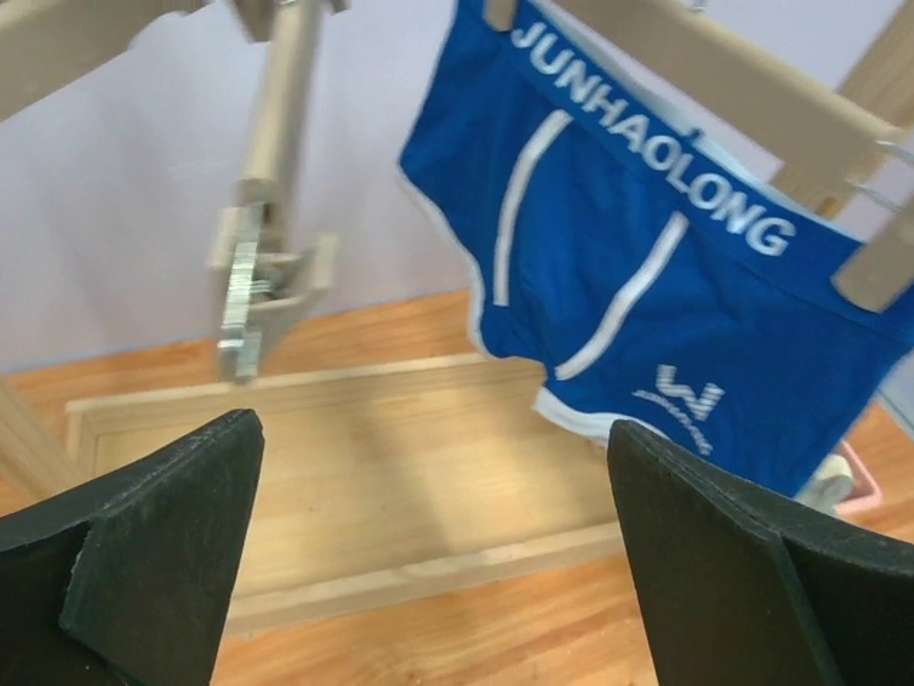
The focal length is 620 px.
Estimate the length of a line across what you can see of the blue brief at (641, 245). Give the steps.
Actual size: about 19.7 cm
Endpoints: (536, 407), (710, 140)
Size in the image = sqrt((710 - 536)^2 + (407 - 140)^2) = 319 px
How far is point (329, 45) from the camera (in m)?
0.51
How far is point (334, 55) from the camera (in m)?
0.52
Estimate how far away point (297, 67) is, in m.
0.20
